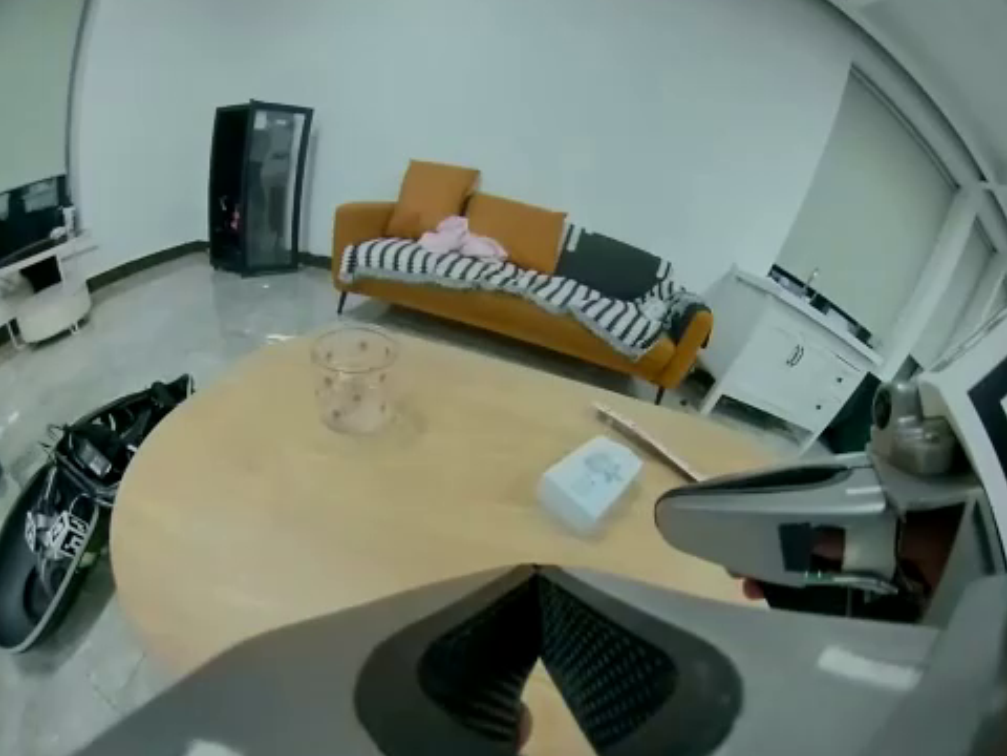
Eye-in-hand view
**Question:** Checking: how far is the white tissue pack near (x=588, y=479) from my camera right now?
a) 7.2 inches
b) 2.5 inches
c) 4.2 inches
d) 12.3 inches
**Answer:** d) 12.3 inches

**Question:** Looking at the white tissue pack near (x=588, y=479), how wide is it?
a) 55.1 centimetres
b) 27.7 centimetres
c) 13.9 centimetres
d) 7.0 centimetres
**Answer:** d) 7.0 centimetres

